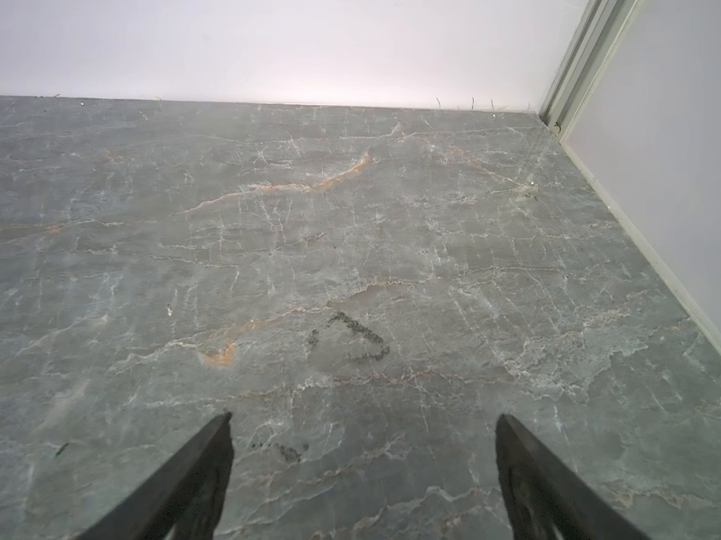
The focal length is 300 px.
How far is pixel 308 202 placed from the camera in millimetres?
259

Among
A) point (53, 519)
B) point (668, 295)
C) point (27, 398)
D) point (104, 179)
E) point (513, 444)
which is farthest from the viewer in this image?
point (104, 179)

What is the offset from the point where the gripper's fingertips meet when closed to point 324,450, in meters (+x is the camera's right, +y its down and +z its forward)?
(-0.017, 0.035, 0.055)

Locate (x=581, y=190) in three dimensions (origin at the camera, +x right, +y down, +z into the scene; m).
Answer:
(0.206, -0.070, 0.280)

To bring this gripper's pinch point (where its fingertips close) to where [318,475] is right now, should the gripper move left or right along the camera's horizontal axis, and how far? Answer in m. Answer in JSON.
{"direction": "left", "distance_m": 0.019}

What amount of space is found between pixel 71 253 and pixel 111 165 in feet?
0.35

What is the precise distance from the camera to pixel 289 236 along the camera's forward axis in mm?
235

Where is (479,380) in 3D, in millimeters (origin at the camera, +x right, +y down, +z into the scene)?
(67, 58, 173)

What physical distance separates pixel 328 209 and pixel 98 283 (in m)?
0.17

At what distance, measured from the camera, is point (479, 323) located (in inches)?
7.65

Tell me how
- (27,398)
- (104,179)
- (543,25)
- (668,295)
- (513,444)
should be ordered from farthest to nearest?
(543,25)
(104,179)
(668,295)
(27,398)
(513,444)

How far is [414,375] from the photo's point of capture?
17.4cm

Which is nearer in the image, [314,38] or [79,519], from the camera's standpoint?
[79,519]

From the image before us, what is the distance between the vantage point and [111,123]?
32.5 centimetres

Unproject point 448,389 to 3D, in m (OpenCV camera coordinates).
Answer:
(0.049, 0.061, 0.170)

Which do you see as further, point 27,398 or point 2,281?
point 2,281

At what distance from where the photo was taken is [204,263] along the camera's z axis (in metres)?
0.22

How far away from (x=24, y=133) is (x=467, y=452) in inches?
18.91

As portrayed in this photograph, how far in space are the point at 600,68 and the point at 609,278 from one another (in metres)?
0.27

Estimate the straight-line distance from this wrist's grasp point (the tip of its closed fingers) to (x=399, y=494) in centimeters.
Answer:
6.9

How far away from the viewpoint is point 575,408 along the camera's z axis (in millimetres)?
166

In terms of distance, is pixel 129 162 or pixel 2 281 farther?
pixel 129 162

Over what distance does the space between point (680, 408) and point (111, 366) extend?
31.5cm

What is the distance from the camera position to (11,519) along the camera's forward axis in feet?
0.44

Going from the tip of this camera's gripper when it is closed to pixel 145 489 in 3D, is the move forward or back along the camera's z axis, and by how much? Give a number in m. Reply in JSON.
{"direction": "back", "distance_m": 0.029}

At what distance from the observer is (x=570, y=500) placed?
0.206 ft

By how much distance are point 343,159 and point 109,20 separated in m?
0.30
